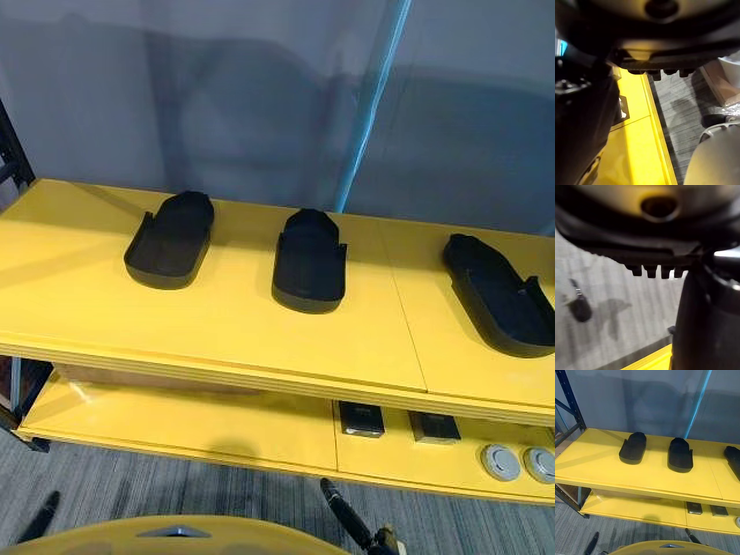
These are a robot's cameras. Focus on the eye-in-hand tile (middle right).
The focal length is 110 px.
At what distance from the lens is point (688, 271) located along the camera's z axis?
0.065 metres

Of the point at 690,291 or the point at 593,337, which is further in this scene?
the point at 593,337

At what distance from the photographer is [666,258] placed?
0.061m

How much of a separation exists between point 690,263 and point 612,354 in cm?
63.3

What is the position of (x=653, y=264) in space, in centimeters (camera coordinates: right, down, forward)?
(0.4, -0.8, 7.4)

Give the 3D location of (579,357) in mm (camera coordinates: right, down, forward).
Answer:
(-290, 342, 509)

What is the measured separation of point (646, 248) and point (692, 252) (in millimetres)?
22

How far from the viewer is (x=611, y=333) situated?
1.886ft

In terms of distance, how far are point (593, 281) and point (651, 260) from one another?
0.595m

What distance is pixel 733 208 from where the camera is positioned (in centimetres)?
4.0

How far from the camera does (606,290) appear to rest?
2.014ft

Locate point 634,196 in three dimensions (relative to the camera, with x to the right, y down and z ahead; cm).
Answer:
(-0.4, -2.8, 4.3)

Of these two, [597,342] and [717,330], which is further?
[597,342]

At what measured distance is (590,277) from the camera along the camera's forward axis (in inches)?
23.49

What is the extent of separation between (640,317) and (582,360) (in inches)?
12.07

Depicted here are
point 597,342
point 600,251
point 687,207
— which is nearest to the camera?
point 687,207

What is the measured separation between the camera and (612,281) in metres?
0.637

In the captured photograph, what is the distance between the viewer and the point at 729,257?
1.87 inches

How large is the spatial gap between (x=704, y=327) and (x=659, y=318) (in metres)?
0.666

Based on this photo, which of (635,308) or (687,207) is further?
(635,308)

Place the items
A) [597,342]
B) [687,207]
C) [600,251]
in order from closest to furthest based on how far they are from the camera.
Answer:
[687,207] → [600,251] → [597,342]

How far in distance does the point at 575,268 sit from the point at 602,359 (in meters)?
0.432

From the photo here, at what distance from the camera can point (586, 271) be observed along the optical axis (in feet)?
1.952
